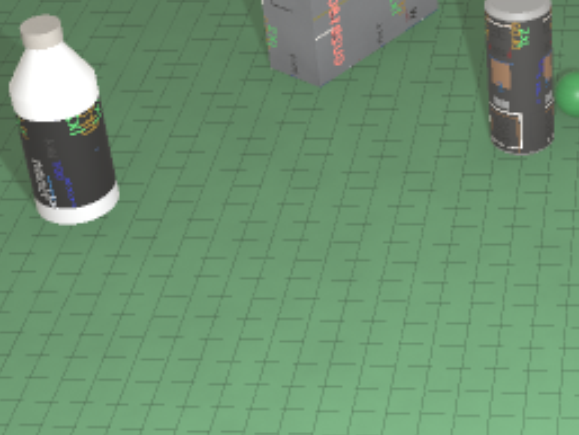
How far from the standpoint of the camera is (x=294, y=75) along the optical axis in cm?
147.7

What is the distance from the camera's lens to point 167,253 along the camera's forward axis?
1291 mm

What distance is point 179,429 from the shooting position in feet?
3.717

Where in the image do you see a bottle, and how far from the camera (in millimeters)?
(61, 127), 1283 millimeters

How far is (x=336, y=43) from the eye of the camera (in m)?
1.455

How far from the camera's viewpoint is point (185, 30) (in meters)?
1.567

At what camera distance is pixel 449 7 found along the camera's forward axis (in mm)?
1551

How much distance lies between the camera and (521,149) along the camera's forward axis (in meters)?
1.336

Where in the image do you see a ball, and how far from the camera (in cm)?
(577,93), 135.2 cm
